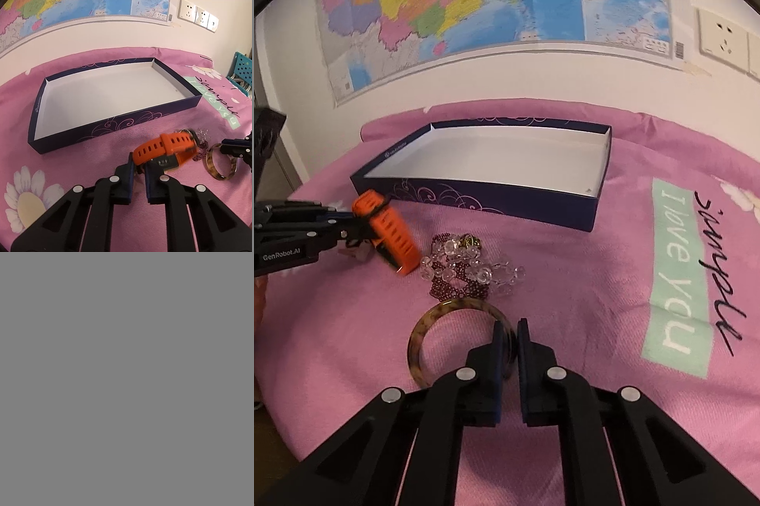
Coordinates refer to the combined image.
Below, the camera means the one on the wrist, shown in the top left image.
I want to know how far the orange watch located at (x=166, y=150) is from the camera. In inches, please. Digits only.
3.4

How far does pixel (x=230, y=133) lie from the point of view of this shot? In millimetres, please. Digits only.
168

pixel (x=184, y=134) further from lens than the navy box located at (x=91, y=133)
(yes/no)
No.

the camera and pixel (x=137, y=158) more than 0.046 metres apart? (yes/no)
Yes.

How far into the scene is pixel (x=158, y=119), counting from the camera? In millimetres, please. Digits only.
186

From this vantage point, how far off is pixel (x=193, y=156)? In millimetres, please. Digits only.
114

